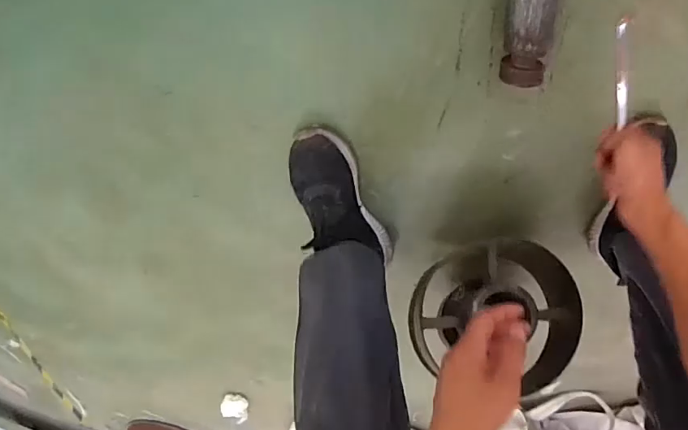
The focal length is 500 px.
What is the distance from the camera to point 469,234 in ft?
2.808

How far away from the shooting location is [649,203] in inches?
17.06

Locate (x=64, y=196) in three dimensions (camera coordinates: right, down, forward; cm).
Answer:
(-65.8, -3.2, 102.5)

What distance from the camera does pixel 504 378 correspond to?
0.381m

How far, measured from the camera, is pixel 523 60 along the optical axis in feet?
1.942

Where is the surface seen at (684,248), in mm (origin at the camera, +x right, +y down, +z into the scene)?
(301, 34, 371)

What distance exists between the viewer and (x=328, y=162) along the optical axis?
2.448 feet

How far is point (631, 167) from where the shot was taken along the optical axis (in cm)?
45.4

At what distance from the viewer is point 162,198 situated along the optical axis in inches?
36.22

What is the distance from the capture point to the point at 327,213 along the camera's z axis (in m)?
0.746

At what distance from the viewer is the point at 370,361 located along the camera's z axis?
1.869ft
